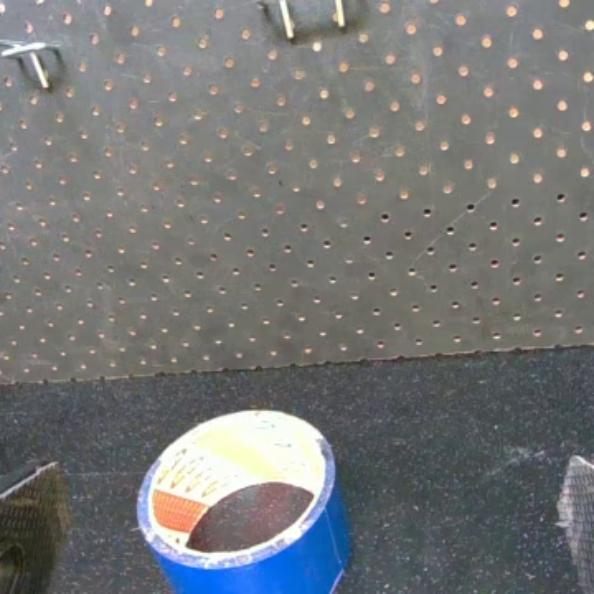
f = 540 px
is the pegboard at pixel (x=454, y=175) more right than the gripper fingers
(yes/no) yes
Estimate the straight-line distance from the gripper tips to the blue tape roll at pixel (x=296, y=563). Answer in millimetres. My estimate: 136 millimetres.
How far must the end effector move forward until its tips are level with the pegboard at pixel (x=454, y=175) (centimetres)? 24.0 centimetres or so.
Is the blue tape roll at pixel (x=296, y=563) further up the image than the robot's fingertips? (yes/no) No.
